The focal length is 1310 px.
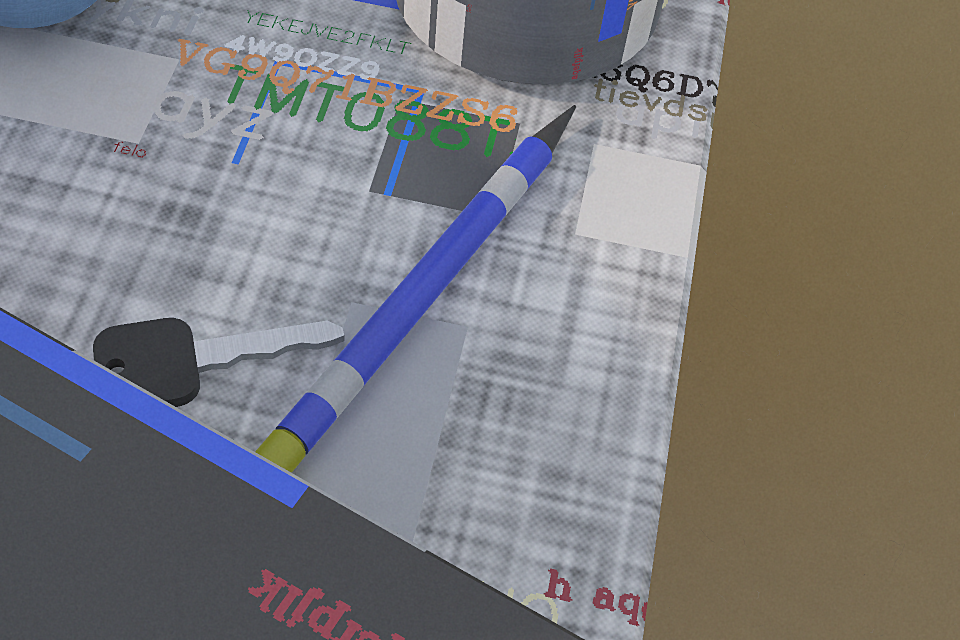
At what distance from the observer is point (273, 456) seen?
0.881 ft

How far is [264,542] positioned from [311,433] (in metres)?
0.10

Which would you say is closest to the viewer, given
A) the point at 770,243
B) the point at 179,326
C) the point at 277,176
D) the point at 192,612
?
the point at 192,612

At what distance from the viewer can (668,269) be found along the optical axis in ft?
1.04

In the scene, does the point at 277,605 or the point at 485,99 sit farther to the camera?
the point at 485,99

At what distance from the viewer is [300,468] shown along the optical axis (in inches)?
10.91

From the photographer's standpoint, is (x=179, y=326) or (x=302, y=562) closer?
(x=302, y=562)

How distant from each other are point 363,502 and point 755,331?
83.5 centimetres

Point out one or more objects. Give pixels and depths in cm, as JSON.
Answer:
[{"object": "key", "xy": [182, 358], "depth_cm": 28.7}]

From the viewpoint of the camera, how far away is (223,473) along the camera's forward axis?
7.27 inches

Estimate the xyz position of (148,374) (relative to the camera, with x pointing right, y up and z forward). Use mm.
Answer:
(-72, -12, 284)

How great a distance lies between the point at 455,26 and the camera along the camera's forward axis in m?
0.33

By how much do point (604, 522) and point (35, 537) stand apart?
13.1 cm

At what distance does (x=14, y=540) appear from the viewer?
0.579 feet

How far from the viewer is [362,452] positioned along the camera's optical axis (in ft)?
0.92

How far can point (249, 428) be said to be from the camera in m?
0.28

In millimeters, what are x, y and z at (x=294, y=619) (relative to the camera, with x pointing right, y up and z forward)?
(-24, -39, 173)

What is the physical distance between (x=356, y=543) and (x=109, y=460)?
37mm
